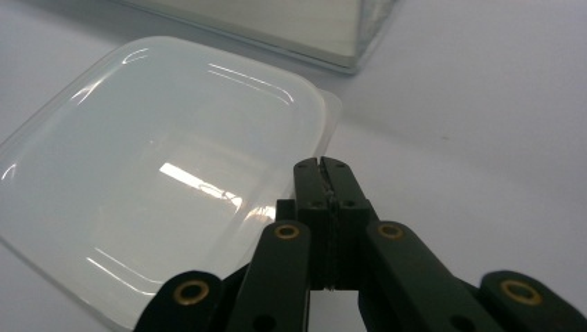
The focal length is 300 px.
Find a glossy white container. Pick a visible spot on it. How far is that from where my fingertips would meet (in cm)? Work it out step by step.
Where the fingertips would meet: pixel (316, 183), depth ≈ 11.2 cm
Glossy white container: pixel (147, 162), depth ≈ 19.7 cm
Ahead = object depth − fingertip depth = 19.7 − 11.2 = 8.5 cm
Right of the fingertips ≈ -10.4 cm
Down from the fingertips ≈ -0.9 cm
Distance = √(ahead² + right² + down²) = √(8.5² + (-10.4)² + (-0.9)²) = 13.5 cm
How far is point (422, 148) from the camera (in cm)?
18.3
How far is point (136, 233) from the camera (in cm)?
17.4
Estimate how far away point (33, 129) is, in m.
0.214
